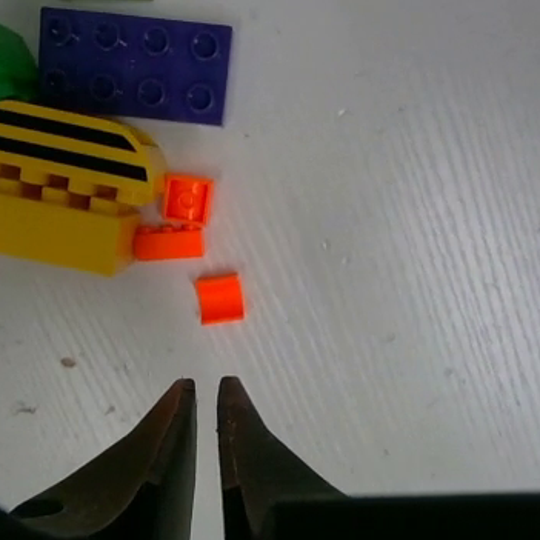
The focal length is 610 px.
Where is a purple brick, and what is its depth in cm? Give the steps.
Location: (105, 62)
Opposite edges: (39, 58), (226, 74)
Span in the image = √((226 − 39)² + (74 − 58)²) = 188 px
Physical span ≈ 6.2 cm
Depth = focal length × physical span ÷ span in the image = 610 × 6.2 ÷ 188 = 20.1 cm
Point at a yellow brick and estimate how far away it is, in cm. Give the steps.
Location: (16, 226)
Opposite edges: (23, 258), (33, 200)
Span in the image = √((33 − 23)² + (258 − 200)²) = 59 px
Physical span ≈ 1.9 cm
Depth = focal length × physical span ÷ span in the image = 610 × 1.9 ÷ 59 = 19.6 cm
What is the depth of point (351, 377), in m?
0.227
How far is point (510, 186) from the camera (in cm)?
20.7
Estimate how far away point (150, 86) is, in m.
0.199
